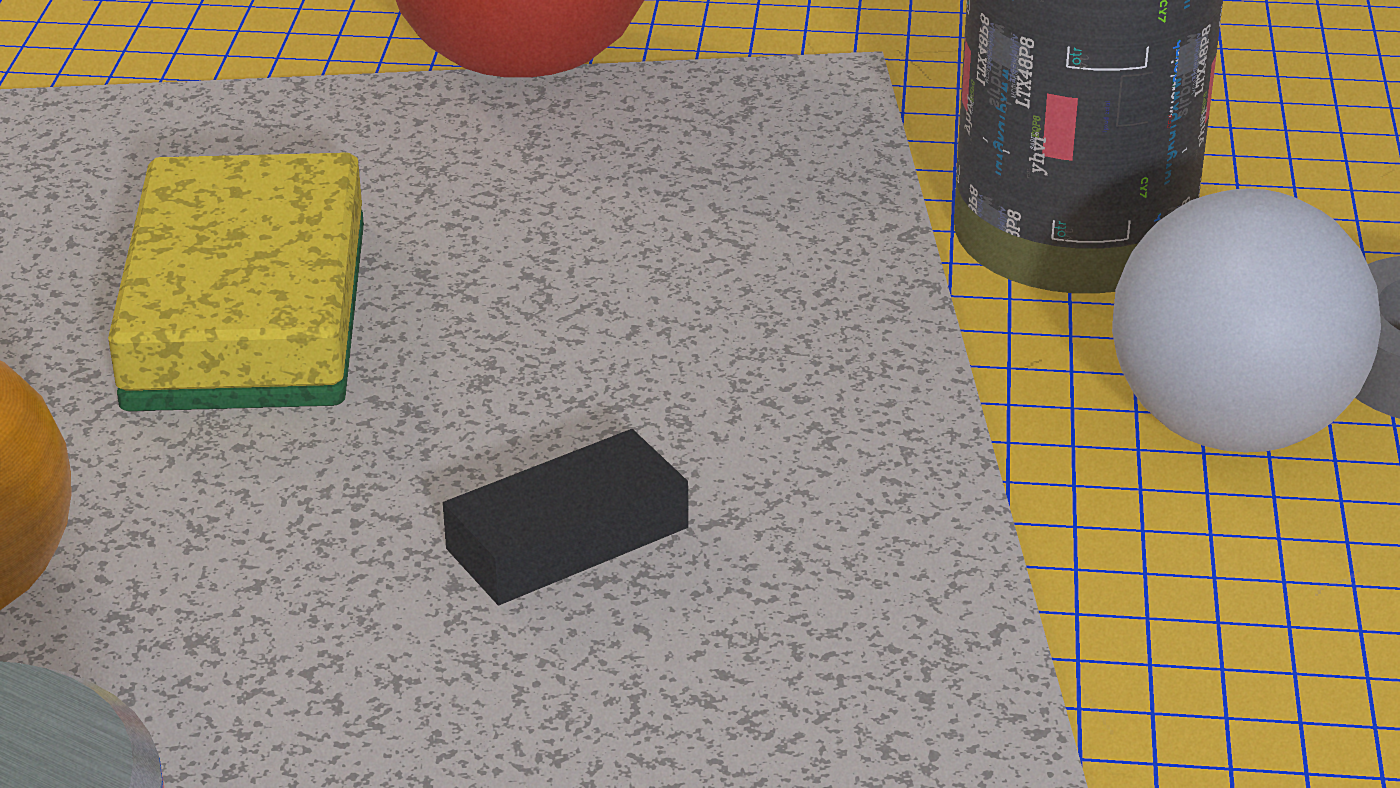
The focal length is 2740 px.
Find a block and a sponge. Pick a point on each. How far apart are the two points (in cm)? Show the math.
Block: pixel (565, 516), depth ≈ 65.8 cm
Sponge: pixel (240, 283), depth ≈ 72.2 cm
Offset in the image plane ≈ 10.6 cm
Depth offset = 72.2 - 65.8 = 6.4 cm
Total distance = √(offset in the image plane² + depth offset²) = √(10.6² + 6.4²) = 12.4 cm
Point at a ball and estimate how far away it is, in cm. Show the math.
Pixel: (1246, 320)
Edges: (1113, 320), (1380, 320)
Size in pixels = 1380 - 1113 = 267 px
Physical size ≈ 6.5 cm
Depth = focal length · physical size / size in pixels = 2740 · 6.5 / 267 = 66.7 cm
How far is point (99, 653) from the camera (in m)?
0.640
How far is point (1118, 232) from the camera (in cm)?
75.3
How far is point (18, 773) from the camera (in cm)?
43.3
